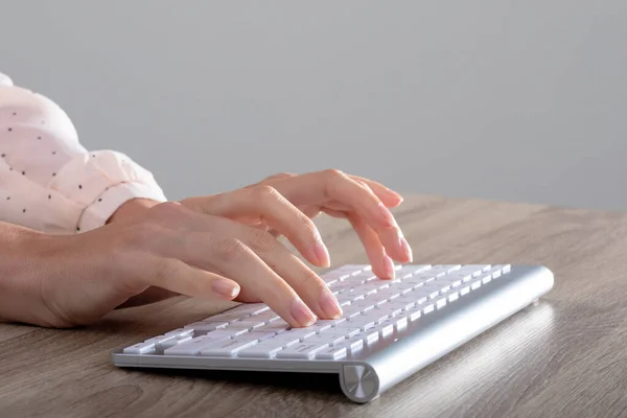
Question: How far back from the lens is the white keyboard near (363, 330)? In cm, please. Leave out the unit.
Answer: 82.3

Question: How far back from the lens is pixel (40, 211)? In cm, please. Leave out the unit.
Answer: 110.9

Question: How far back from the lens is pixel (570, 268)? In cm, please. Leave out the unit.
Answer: 107.7

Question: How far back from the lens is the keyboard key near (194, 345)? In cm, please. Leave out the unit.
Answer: 82.1

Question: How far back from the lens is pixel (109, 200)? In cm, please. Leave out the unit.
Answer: 109.6

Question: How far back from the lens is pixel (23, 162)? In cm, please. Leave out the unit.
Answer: 114.3

